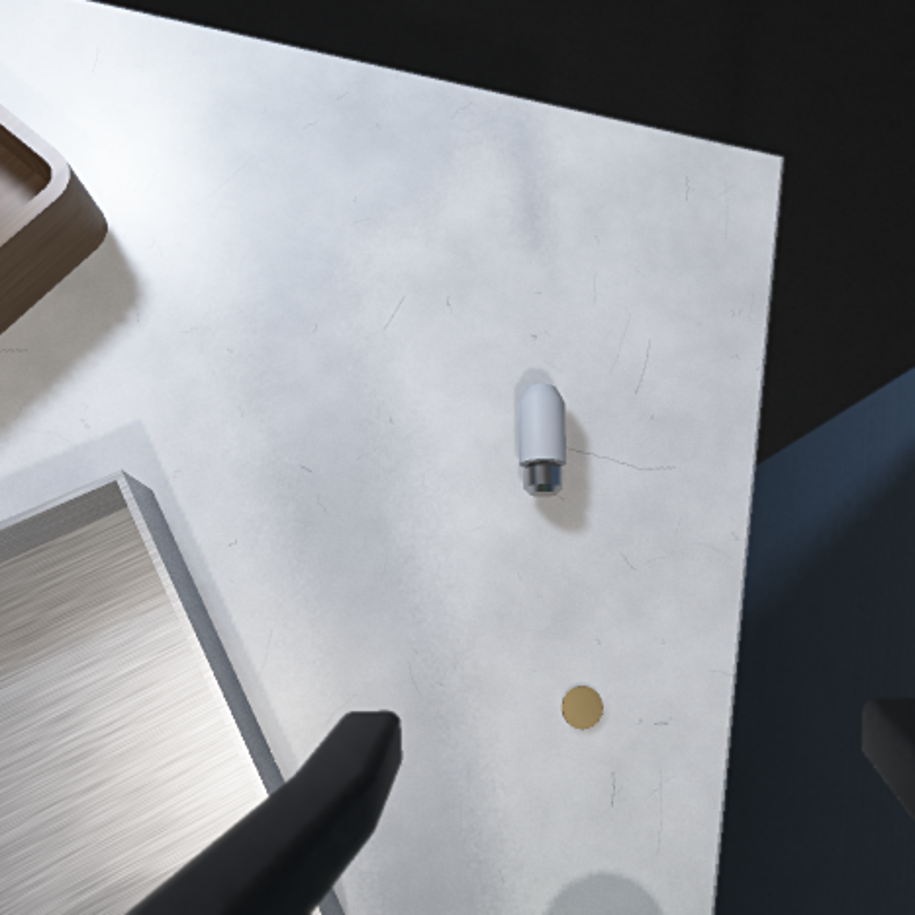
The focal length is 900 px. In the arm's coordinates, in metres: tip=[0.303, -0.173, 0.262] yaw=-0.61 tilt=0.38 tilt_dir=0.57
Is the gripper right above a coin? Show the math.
Coin: at (582, 708)
Where the gripper would land: (501, 695)
Gap right in the picture ≈ 0.036 m
Gap up in the picture ≈ -0.006 m
Picture right, in the arm's axes = (cos(yaw), sin(yaw)) = (cos(-0.61), sin(-0.61)) = (0.820, -0.573)
Picture up, in the arm's axes = (-sin(yaw), cos(yaw)) = (0.573, 0.820)
Move = gap right × picture right + gap up × picture up = 0.036 × (0.820, -0.573) + (-0.006) × (0.573, 0.820) = (0.026, -0.026) m
Goal = tip + move = (0.303, -0.173) + (0.026, -0.026) = (0.329, -0.199) m
Length of the move = √(0.026² + (-0.026)²) = 0.037 m
Lined up (within 0.02 m)? 0.037 ≥ 0.02, so no
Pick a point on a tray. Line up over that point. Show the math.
Tray: at (87, 712)
Where the gripper would land: (501, 695)
Gap right in the picture ≈ -0.166 m
Gap up in the picture ≈ -0.003 m
Picture right, in the arm's axes = (cos(yaw), sin(yaw)) = (cos(-0.61), sin(-0.61)) = (0.820, -0.573)
Picture up, in the arm's axes = (-sin(yaw), cos(yaw)) = (0.573, 0.820)
Move = gap right × picture right + gap up × picture up = -0.166 × (0.820, -0.573) + (-0.003) × (0.573, 0.820) = (-0.138, 0.093) m
Goal = tip + move = (0.303, -0.173) + (-0.138, 0.093) = (0.165, -0.080) m
Length of the move = √((-0.138)² + 0.093²) = 0.166 m
Lined up already (within 0.02 m)? 0.166 ≥ 0.02, so no
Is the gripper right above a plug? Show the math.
Plug: at (541, 439)
Where the gripper would land: (501, 695)
Gap right in the picture ≈ 0.017 m
Gap up in the picture ≈ 0.111 m
Picture right, in the arm's axes = (cos(yaw), sin(yaw)) = (cos(-0.61), sin(-0.61)) = (0.820, -0.573)
Picture up, in the arm's axes = (-sin(yaw), cos(yaw)) = (0.573, 0.820)
Move = gap right × picture right + gap up × picture up = 0.017 × (0.820, -0.573) + 0.111 × (0.573, 0.820) = (0.078, 0.081) m
Goal = tip + move = (0.303, -0.173) + (0.078, 0.081) = (0.381, -0.092) m
Length of the move = √(0.078² + 0.081²) = 0.112 m
Lined up (within 0.02 m)? 0.112 ≥ 0.02, so no
